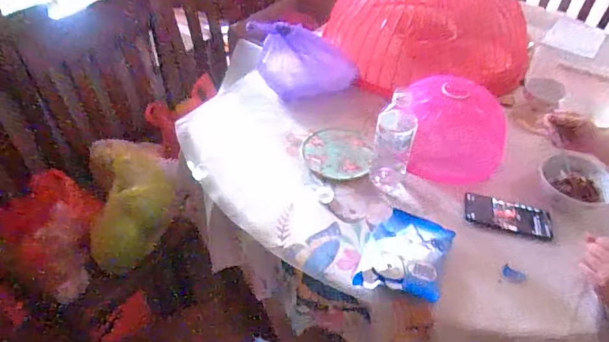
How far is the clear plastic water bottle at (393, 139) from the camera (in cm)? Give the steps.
Opposite edges: (404, 89), (381, 189)
Physical size ≈ 18.9 cm
Apparent size = √((404 - 381)² + (189 - 89)²) = 103 px
Focal length ≈ 430 px
Distance = focal length × physical size / apparent size = 430 × 18.9 / 103 = 78.9 cm
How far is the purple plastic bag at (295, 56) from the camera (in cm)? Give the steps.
Opposite edges: (256, 69), (357, 69)
Physical size ≈ 23.8 cm
Apparent size = 357 - 256 = 101 px
Distance = focal length × physical size / apparent size = 430 × 23.8 / 101 = 101.3 cm
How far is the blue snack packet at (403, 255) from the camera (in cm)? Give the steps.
Opposite edges: (363, 245), (441, 266)
Physical size ≈ 13.5 cm
Apparent size = √((441 - 363)² + (266 - 245)²) = 81 px
Distance = focal length × physical size / apparent size = 430 × 13.5 / 81 = 71.7 cm
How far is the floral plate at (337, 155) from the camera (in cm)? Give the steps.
Opposite edges: (302, 153), (373, 154)
Physical size ≈ 14.9 cm
Apparent size = √((373 - 302)² + (154 - 153)²) = 71 px
Distance = focal length × physical size / apparent size = 430 × 14.9 / 71 = 90.2 cm
